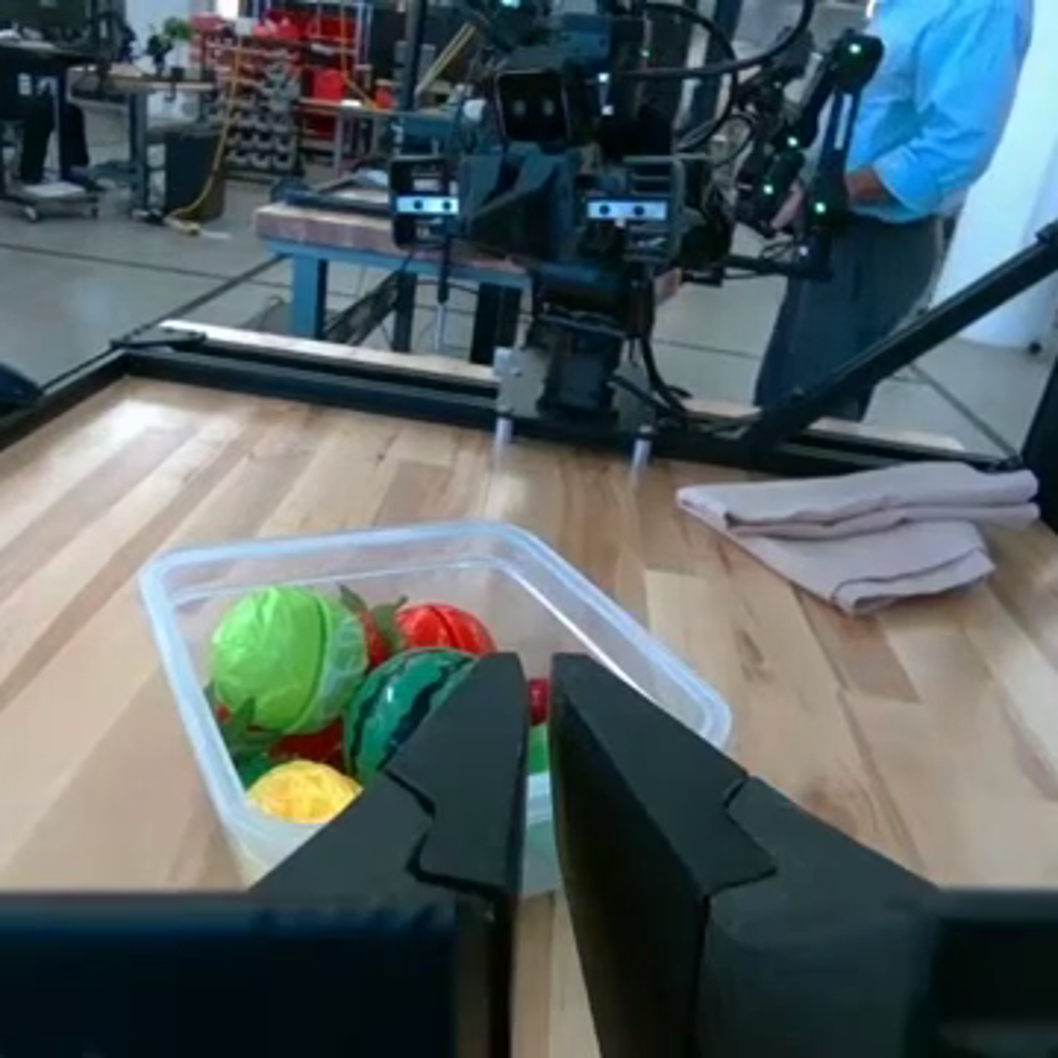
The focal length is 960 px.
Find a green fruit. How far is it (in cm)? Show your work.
Pixel: (415, 677)
Edge pixels: (345, 752), (442, 650)
Size in the image = √((442 − 345)² + (752 − 650)²) = 141 px
Physical size ≈ 4.6 cm
Distance from the camera = focal length × physical size ÷ size in the image = 960 × 4.6 ÷ 141 = 31.3 cm
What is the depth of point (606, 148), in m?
0.587
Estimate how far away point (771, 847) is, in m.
0.063
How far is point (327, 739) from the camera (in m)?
0.329
